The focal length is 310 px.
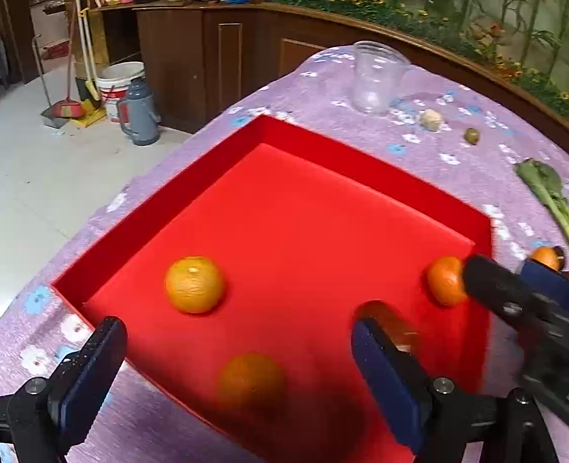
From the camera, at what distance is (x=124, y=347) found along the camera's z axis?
0.100 m

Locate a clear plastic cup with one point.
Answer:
[378,77]

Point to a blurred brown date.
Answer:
[388, 323]

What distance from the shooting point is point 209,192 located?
0.243 m

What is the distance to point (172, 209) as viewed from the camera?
0.215 meters

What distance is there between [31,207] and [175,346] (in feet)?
5.063

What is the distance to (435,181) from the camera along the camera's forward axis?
12.08 inches

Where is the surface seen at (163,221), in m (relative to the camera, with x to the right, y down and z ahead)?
(-0.086, -0.008, 0.209)

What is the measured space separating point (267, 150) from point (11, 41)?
11.878 ft

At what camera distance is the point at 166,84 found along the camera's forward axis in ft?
4.698

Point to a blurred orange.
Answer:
(252,381)

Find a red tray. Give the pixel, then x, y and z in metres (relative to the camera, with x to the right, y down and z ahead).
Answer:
(160,217), at (-0.086, -0.010, 0.205)

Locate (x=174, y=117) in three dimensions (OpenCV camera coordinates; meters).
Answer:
(-0.597, -0.643, 1.574)

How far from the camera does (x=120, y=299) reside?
17.1 cm

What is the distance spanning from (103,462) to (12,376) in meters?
0.079

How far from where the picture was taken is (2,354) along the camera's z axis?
0.396 ft

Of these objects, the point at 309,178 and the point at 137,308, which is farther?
the point at 309,178

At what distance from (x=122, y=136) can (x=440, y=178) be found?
5.762ft

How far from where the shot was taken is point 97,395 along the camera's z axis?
7.2 cm

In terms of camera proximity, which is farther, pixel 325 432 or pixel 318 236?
pixel 318 236

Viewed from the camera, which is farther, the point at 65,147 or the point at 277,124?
the point at 65,147
